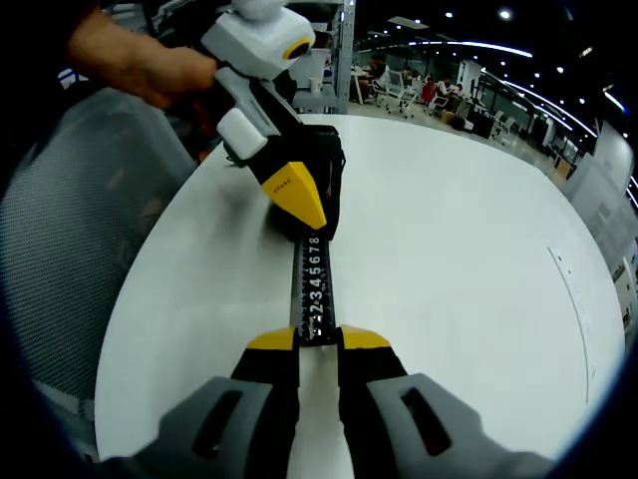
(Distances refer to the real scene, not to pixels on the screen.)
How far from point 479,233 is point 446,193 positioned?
0.079m

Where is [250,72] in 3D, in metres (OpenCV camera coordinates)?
(-0.061, -0.144, 0.130)

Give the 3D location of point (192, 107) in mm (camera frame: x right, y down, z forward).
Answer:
(-112, -116, 131)

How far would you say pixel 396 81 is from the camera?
2.773 m

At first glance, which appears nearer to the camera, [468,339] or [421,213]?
[468,339]

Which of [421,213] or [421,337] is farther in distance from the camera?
[421,213]

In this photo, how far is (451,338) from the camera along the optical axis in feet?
0.418

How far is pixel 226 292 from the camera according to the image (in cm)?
15.0

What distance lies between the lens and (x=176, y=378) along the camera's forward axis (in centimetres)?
9.8

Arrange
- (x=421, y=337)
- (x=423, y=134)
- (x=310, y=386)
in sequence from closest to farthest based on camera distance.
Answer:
(x=310, y=386) < (x=421, y=337) < (x=423, y=134)

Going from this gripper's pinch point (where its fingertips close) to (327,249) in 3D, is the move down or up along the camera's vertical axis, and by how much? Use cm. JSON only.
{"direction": "up", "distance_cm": 5.4}

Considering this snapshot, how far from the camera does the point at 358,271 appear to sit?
0.554 ft

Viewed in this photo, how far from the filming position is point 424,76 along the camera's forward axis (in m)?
3.734

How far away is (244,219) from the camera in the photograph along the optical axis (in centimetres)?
20.7

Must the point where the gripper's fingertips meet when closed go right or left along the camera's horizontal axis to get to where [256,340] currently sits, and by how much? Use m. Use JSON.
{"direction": "left", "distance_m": 0.035}

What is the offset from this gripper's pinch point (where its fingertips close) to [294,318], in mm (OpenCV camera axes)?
(-23, -7, 15)

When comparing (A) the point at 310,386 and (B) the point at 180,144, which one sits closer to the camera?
(A) the point at 310,386

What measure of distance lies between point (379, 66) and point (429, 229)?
14.483ft

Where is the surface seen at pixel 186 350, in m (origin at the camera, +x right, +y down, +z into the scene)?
(-0.098, 0.080, 0.114)

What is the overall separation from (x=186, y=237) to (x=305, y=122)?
1.230ft

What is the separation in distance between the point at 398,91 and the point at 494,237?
3906 millimetres

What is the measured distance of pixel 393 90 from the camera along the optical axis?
291.7 centimetres

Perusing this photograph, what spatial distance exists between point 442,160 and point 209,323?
433mm

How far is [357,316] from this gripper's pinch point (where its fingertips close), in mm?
28

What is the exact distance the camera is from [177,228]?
19.5 centimetres

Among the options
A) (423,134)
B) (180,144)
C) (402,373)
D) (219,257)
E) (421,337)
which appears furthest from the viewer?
(423,134)

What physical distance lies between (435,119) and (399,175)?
4.356 m
